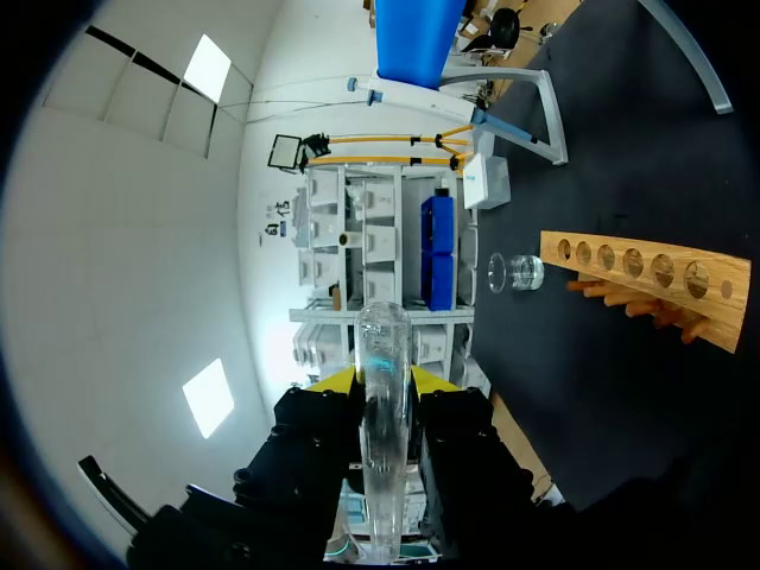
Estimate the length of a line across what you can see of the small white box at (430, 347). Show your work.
Actual size ~ 29.6 cm
Edge pixels: (430, 325), (430, 361)
Apparent size = 361 - 325 = 36 px
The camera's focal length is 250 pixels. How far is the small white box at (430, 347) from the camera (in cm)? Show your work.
Depth = focal length * actual size / apparent size = 250 * 29.6 / 36 = 205.6 cm
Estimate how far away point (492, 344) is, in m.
0.572
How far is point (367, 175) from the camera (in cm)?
207.8
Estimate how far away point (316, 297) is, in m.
2.426
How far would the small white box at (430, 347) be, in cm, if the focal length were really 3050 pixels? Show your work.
Depth = focal length * actual size / apparent size = 3050 * 29.6 / 36 = 2507.8 cm
